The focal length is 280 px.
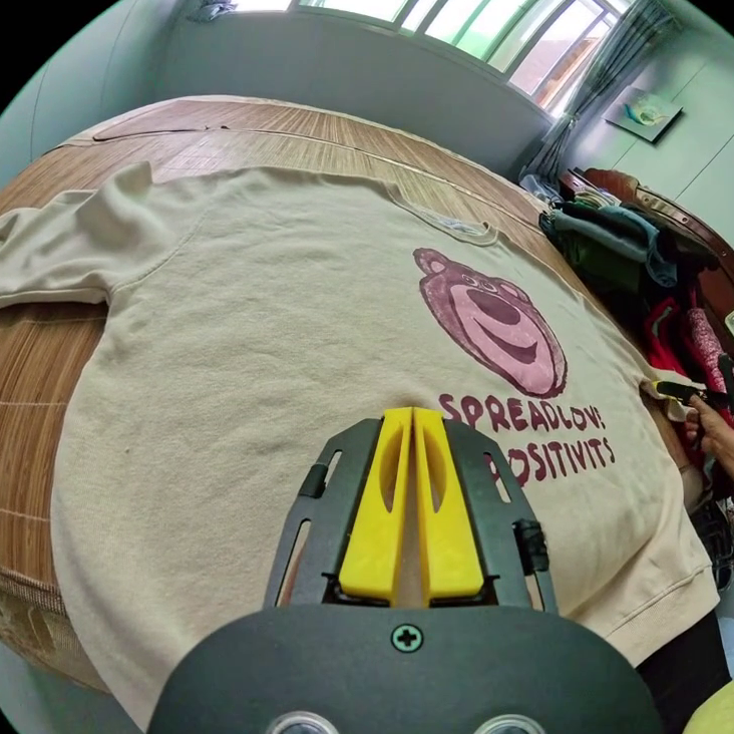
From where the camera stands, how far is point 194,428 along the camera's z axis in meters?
0.14

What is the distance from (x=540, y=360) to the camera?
0.31 m

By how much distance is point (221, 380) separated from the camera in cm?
16.7

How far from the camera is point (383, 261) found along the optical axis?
1.011 feet

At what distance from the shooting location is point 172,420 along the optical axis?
0.465 ft

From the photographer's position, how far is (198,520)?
114 mm

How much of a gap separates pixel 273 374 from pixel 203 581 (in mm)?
126

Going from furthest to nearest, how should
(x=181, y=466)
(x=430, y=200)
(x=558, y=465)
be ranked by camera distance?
(x=430, y=200), (x=558, y=465), (x=181, y=466)

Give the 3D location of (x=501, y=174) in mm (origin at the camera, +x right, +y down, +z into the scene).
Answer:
(1004, -1605, 1873)

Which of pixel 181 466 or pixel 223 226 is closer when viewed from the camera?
pixel 181 466

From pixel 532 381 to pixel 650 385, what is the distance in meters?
0.41

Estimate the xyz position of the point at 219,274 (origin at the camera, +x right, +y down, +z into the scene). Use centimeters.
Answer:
(-12.6, -8.1, 22.3)

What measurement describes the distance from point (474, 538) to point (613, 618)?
1.066 ft

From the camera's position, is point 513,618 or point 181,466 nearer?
point 513,618

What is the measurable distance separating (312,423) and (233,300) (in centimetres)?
12.0

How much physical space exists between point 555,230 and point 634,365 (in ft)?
1.73

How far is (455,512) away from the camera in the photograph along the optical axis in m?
0.07

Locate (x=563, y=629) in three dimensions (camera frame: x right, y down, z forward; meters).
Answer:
(0.039, 0.052, 0.031)

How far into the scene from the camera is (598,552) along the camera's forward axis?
17.0 cm

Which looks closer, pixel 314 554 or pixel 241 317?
pixel 314 554

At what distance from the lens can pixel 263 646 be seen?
36 millimetres

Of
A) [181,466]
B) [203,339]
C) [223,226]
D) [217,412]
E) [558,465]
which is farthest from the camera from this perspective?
[223,226]

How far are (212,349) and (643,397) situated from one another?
0.70 meters
